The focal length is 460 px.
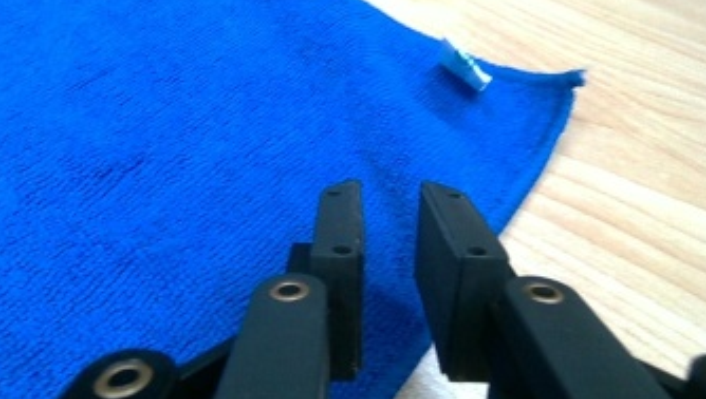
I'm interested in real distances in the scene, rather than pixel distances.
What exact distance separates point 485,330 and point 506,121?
0.102 m

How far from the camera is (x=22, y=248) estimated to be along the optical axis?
11.9cm

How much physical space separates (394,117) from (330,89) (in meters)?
0.026

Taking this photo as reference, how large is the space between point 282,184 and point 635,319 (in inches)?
4.19

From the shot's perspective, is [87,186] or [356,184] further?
[87,186]

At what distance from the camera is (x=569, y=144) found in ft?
0.528

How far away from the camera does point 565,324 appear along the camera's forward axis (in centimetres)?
6.2

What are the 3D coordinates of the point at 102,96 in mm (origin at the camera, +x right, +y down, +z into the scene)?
(-83, -34, 152)

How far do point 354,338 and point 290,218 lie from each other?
0.196 ft

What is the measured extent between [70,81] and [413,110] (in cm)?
11.7

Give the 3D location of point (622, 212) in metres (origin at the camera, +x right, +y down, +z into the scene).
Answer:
(0.086, 0.004, 0.146)

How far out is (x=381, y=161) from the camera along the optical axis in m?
0.139

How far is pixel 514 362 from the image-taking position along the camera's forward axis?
65 mm

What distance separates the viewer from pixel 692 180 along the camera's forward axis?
15.6cm

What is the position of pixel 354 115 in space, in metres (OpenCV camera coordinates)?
(0.000, -0.028, 0.155)

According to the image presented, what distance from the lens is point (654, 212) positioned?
147mm

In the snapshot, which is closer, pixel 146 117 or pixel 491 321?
pixel 491 321

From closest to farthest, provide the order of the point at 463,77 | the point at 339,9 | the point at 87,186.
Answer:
the point at 87,186
the point at 463,77
the point at 339,9

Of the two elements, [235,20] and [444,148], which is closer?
[444,148]

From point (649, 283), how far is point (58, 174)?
175 millimetres

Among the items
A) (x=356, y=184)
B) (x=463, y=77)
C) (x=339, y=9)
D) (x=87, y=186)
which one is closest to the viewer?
(x=356, y=184)

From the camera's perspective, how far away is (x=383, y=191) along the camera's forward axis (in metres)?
0.129

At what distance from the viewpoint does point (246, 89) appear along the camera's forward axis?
15.9 centimetres
